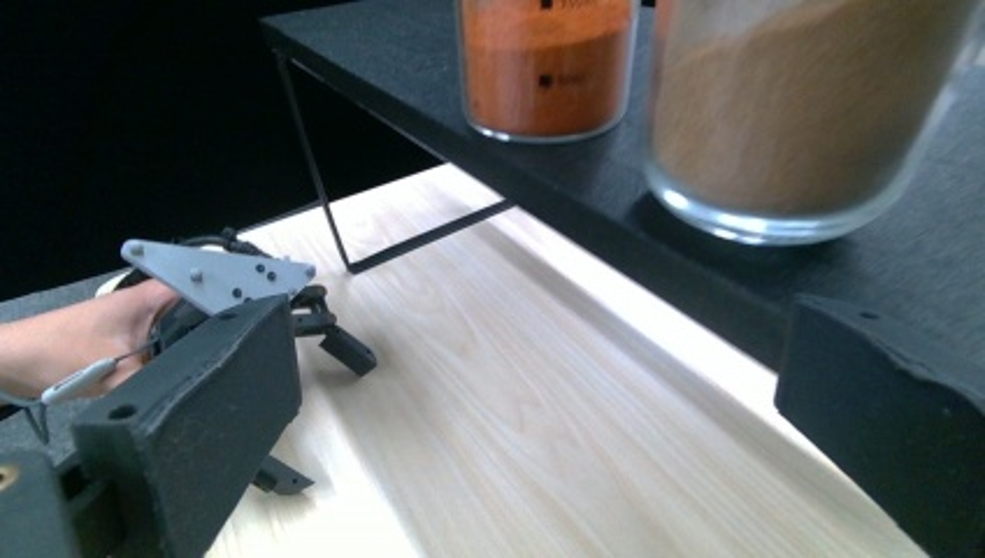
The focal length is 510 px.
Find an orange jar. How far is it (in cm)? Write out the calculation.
Location: (547, 70)
Endpoints: (463, 70), (628, 70)
Apparent size = 628 - 463 = 165 px
Actual size: about 5.2 cm
Distance from the camera = focal length * actual size / apparent size = 510 * 5.2 / 165 = 16.1 cm
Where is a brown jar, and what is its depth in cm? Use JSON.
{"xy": [788, 115], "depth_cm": 9.2}
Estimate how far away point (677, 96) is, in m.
0.11
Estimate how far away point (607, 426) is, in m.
0.30
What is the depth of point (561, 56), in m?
0.14
